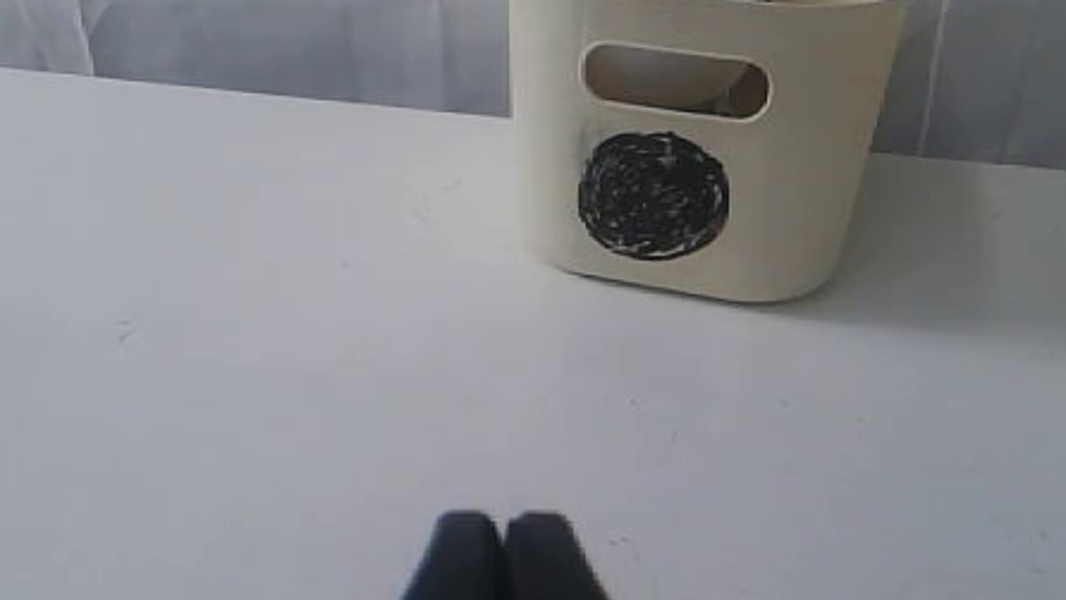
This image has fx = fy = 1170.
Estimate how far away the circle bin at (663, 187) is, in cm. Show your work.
Actual size ≈ 15.3 cm
Opposite edges: (513, 73), (880, 100)
Apparent size = √((880 - 513)² + (100 - 73)²) = 368 px
Distance from the camera = focal length × actual size / apparent size = 1170 × 15.3 / 368 = 48.6 cm
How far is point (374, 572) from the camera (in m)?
0.38
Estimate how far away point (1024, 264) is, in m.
0.59
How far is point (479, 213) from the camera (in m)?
0.62
